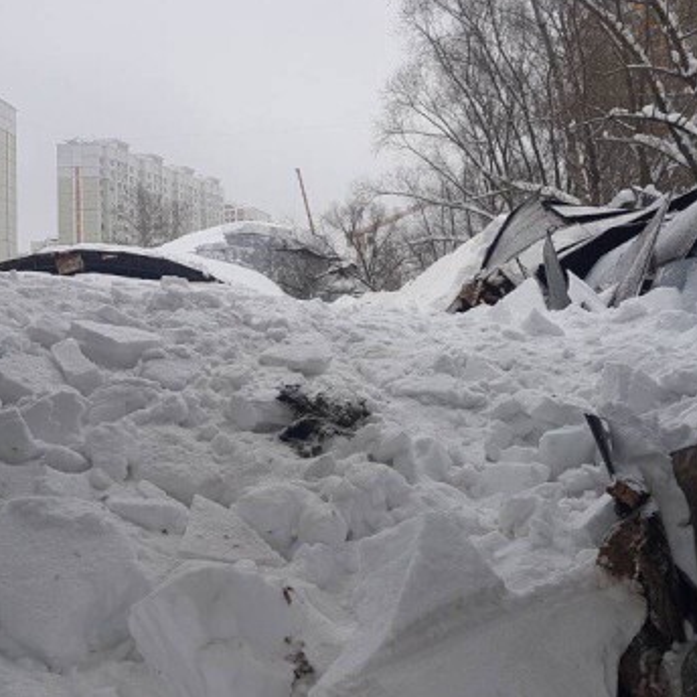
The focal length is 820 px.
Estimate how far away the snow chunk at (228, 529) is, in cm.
303.9
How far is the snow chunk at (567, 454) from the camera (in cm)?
381.8
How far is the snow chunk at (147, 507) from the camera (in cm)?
306.4
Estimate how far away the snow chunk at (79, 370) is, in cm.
402.7
